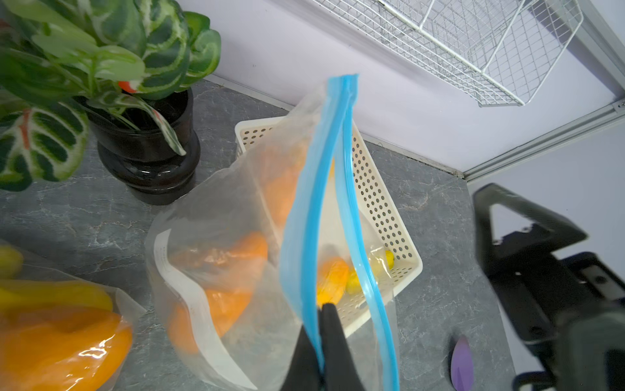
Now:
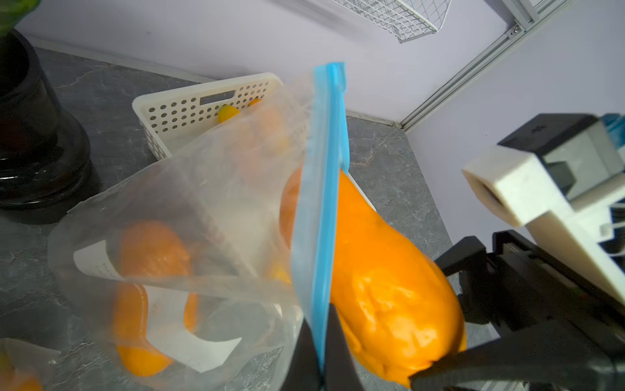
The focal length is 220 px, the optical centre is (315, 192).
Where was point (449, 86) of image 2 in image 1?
[528, 147]
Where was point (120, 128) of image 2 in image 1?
[217, 138]
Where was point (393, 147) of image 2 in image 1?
[451, 197]
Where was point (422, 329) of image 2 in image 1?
moved
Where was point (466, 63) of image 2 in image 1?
[554, 128]
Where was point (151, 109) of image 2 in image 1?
[246, 132]
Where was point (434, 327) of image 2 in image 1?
moved
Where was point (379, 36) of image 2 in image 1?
[458, 90]
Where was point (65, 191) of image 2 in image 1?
[176, 186]
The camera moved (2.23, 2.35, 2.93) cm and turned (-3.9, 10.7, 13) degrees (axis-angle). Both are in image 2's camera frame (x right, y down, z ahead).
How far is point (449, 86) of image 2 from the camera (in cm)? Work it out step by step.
Match in image 1: (528, 147)
Lens distortion: small, but non-square pixels can throw off triangulation
Depth ≈ 71.8 cm
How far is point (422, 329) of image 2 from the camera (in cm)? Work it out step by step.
Match in image 1: it moved, so can't triangulate
Depth ≈ 10.9 cm
